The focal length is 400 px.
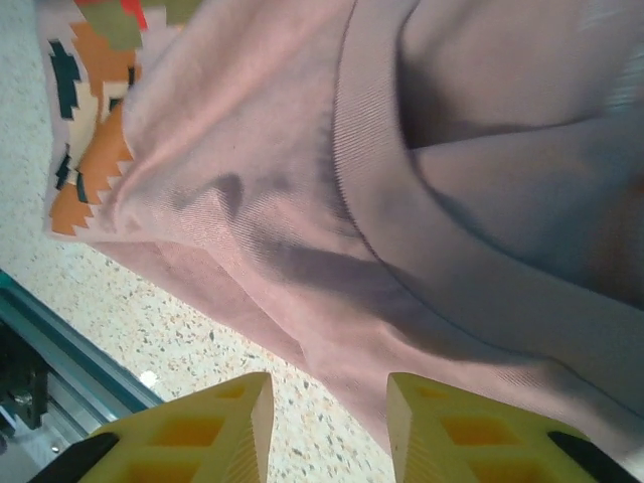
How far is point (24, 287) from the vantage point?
0.342m

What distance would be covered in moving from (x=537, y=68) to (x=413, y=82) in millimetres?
34

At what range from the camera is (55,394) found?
0.332 metres

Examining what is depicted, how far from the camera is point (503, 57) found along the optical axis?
110 mm

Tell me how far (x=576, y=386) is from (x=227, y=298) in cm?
14.6

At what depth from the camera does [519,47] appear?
0.108 metres

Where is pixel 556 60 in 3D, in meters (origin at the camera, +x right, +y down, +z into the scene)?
(0.062, -0.049, 0.104)

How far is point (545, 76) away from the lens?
106mm

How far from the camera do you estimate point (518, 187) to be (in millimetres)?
104

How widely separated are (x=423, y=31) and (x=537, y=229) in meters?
0.064

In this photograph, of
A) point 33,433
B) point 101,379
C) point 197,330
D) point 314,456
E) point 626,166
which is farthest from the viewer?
point 33,433

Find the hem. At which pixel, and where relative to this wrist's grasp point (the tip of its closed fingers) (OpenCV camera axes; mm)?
(441, 256), offset (33, -32, 21)

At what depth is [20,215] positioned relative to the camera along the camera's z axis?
0.314 metres

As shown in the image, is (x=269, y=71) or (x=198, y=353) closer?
(x=269, y=71)

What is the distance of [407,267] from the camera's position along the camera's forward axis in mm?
119

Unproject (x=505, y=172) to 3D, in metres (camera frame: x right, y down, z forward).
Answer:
(0.049, -0.020, 0.105)

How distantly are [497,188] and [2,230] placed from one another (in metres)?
0.399

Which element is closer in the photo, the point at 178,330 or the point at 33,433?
the point at 178,330
